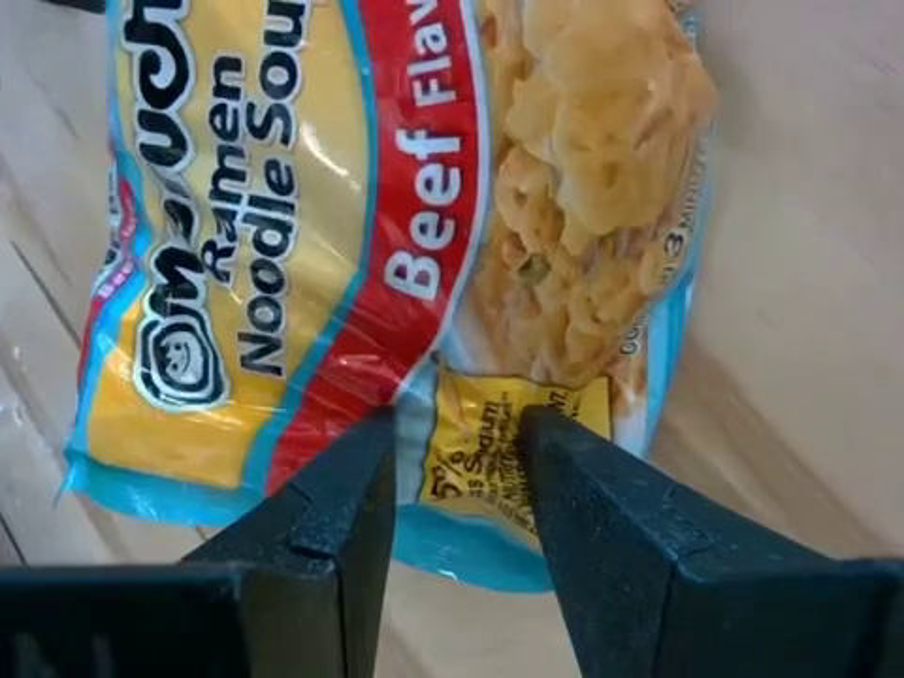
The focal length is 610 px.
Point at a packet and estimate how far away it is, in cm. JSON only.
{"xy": [407, 179], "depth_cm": 9.5}
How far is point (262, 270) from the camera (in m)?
0.102
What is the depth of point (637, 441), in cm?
10.5
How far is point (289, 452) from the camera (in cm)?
11.1
